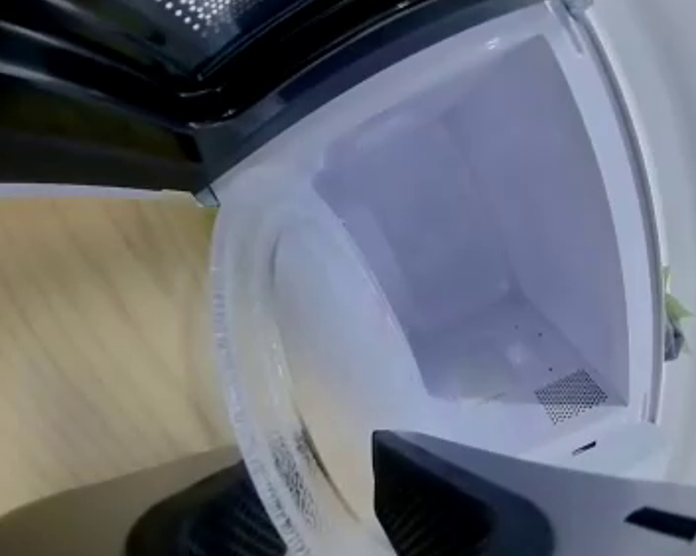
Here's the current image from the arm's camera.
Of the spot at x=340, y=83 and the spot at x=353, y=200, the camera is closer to the spot at x=340, y=83.
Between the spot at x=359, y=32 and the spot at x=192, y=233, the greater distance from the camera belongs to the spot at x=192, y=233.
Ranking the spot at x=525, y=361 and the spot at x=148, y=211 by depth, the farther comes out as the spot at x=525, y=361.
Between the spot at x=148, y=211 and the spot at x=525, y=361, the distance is 37.2 centimeters.
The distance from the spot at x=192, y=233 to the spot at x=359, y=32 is 12.9 centimeters.
